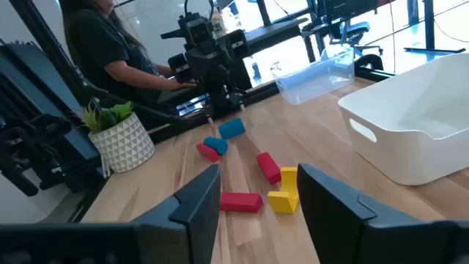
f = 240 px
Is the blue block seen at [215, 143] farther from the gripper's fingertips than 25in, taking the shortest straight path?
no
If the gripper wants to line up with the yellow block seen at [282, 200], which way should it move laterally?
right
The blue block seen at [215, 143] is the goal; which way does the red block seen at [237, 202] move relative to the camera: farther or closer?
farther
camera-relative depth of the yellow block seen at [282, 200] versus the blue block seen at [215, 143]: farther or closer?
closer
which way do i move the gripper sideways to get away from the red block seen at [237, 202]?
right
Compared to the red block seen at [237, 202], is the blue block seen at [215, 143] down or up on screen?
up
